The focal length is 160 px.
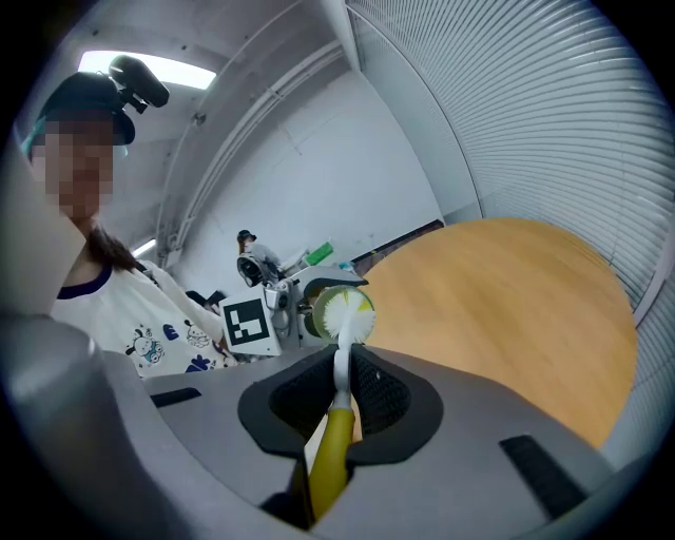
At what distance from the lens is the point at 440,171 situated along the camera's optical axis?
1182 mm

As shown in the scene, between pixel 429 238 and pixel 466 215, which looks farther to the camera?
pixel 466 215

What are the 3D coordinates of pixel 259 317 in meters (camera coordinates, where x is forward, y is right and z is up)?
(0.173, -0.101, -0.060)

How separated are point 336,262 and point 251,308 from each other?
61.06 inches

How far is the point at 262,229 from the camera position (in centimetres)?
252.2

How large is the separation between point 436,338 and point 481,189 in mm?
971

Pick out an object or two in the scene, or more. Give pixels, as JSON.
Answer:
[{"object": "brush", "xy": [329, 448]}]

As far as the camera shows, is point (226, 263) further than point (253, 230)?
Yes

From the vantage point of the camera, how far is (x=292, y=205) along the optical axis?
7.309ft

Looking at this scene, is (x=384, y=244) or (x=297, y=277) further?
(x=384, y=244)

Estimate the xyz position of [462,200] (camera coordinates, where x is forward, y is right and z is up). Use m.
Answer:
(1.073, 0.962, 0.544)

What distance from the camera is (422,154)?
134.6cm

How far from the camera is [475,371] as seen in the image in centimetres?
22.8

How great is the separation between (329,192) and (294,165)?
2.073ft

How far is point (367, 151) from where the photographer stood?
1.691 m

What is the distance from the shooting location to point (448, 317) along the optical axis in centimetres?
35.8

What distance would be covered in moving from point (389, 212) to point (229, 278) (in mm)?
3740

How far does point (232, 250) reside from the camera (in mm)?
2870
